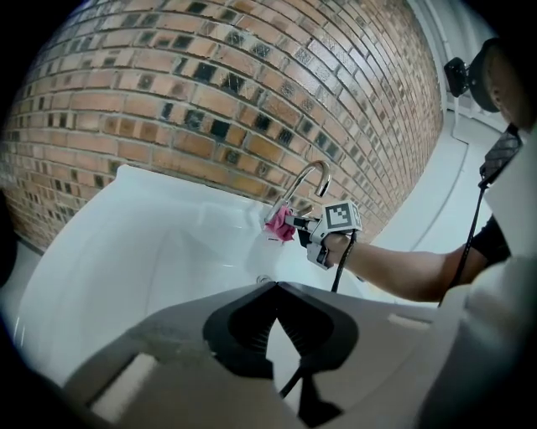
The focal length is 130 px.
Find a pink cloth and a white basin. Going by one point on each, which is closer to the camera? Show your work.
Pink cloth: at (284, 231), depth ≈ 36.4 cm
White basin: at (157, 241), depth ≈ 22.1 cm
Compare the depths: 22.1 < 36.4
Closer to the camera: white basin
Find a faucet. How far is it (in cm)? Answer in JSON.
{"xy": [321, 166], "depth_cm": 27.6}
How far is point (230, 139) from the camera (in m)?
0.31
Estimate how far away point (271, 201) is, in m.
0.48
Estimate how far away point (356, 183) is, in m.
0.56
